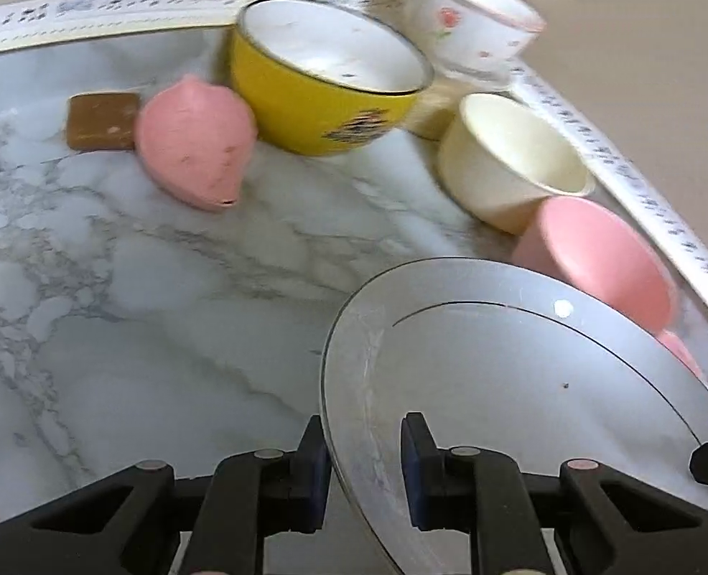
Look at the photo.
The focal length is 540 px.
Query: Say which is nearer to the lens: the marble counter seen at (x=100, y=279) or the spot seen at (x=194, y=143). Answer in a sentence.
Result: Weighing the marble counter seen at (x=100, y=279) against the spot seen at (x=194, y=143) for camera distance, the nearer is the marble counter.
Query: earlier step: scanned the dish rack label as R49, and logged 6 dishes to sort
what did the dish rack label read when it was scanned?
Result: R49
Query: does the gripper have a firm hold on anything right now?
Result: not clearly, its fingers are apart with the rim of the plate between them.
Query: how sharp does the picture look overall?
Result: a bit soft and blurry
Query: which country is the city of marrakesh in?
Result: morocco
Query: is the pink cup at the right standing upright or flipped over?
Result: it's standing upright with its open top showing.
